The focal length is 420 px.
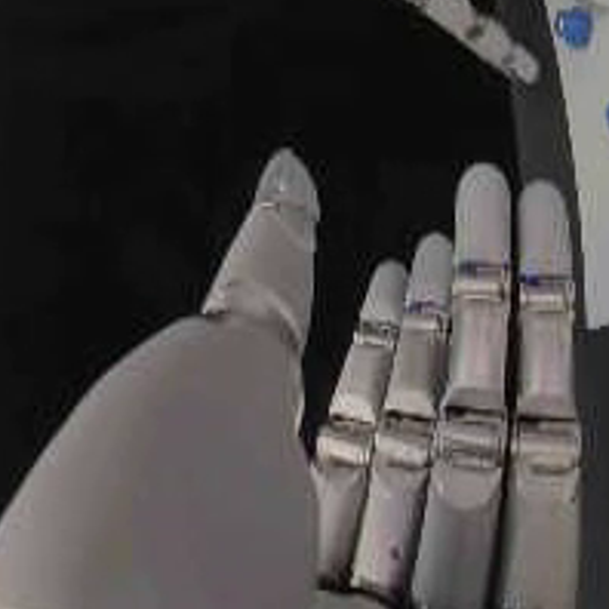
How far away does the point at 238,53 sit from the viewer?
76.8cm

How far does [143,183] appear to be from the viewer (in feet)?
2.454

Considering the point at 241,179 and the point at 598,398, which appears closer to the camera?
the point at 598,398

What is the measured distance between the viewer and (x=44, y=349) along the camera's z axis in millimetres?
704

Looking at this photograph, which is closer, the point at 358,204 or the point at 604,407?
the point at 604,407

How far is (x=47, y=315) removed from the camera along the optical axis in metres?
0.717

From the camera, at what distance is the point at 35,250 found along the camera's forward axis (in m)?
0.748

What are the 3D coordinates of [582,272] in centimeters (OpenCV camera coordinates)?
(19.1, -2.1, 26.0)

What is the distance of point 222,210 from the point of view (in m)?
0.714

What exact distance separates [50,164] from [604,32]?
36.45 inches

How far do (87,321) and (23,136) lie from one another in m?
0.428

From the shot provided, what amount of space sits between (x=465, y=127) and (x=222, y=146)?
0.428m

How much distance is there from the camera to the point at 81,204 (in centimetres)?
75.6

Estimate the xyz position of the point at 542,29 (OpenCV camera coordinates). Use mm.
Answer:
(197, -183, 297)

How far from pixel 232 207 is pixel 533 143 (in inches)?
19.69

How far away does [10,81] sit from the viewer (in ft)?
2.790

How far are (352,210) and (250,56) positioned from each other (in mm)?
320

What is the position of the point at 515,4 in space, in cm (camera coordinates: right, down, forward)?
(19.3, -21.9, 32.9)

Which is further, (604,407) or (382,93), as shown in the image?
(382,93)

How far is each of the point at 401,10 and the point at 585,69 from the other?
24.24 inches

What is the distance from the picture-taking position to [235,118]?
0.741 meters
